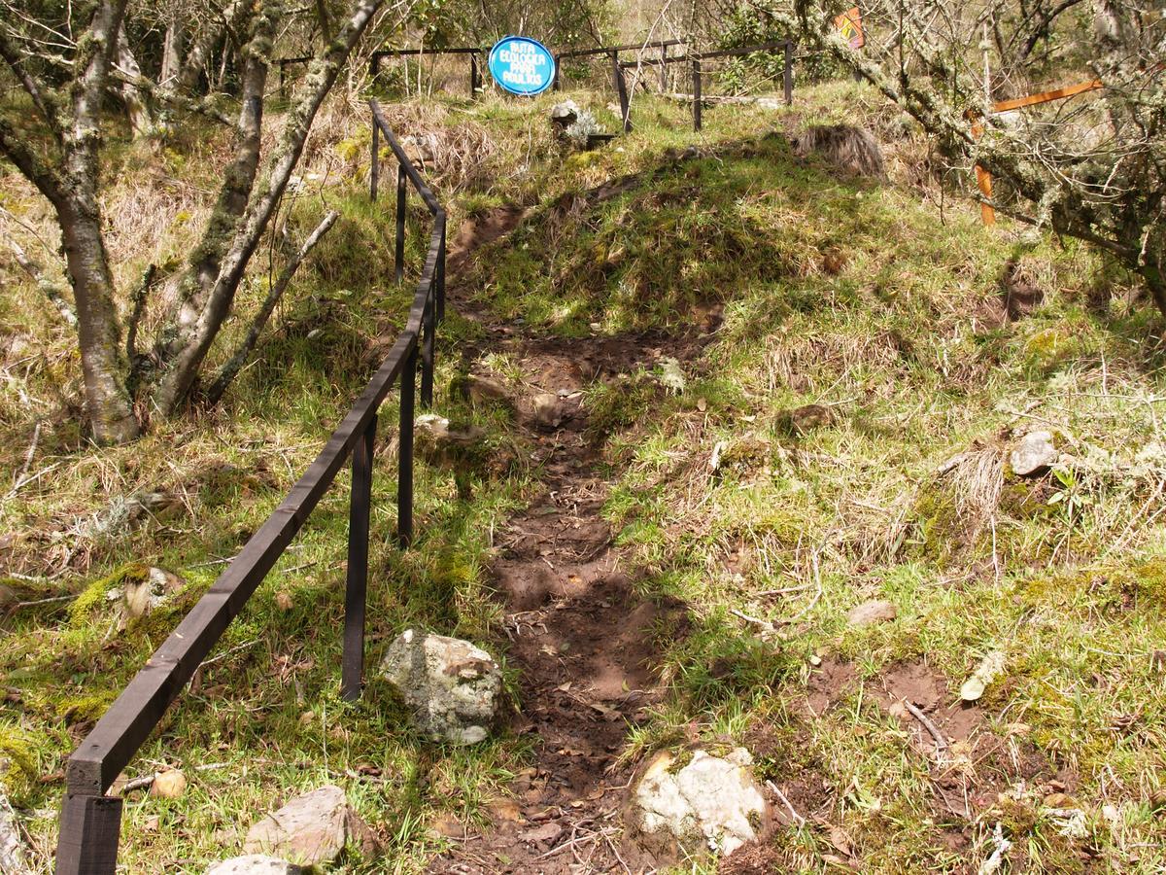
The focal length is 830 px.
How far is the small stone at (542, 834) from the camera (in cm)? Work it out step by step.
Edges: (525, 842), (563, 826)
Physical size: about 12.5 cm
Size in pixels = sqrt((563 - 525)^2 + (842 - 826)^2) = 41 px
Depth = focal length * physical size / size in pixels = 830 * 12.5 / 41 = 253.0 cm
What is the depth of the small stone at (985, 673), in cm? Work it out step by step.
Edges: (1002, 652), (963, 701)
Physical size: about 20.1 cm
Size in pixels = sqrt((1002 - 963)^2 + (701 - 652)^2) = 63 px
Depth = focal length * physical size / size in pixels = 830 * 20.1 / 63 = 264.8 cm
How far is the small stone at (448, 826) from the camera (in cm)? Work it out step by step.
Edges: (431, 827), (464, 827)
Physical size: about 10.1 cm
Size in pixels = 464 - 431 = 33 px
Depth = focal length * physical size / size in pixels = 830 * 10.1 / 33 = 254.0 cm
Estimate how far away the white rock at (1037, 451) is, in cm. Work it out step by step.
Edges: (1011, 469), (1058, 452)
Physical size: about 20.5 cm
Size in pixels = sqrt((1058 - 1011)^2 + (469 - 452)^2) = 50 px
Depth = focal length * physical size / size in pixels = 830 * 20.5 / 50 = 340.3 cm
